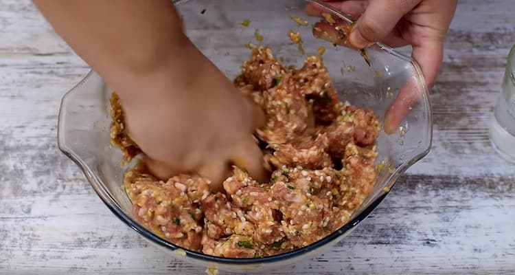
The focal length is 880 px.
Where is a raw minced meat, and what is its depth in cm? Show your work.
Position in the image: (292, 156)
Opposite edges: (148, 228), (373, 117)
Apparent span = sqrt((373 - 148)^2 + (228 - 117)^2) = 251 px
True span: about 17.0 cm
Depth = focal length * true span / apparent span = 880 * 17.0 / 251 = 59.6 cm
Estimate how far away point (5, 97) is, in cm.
72.3
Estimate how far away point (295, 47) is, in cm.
70.5
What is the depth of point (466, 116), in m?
0.71
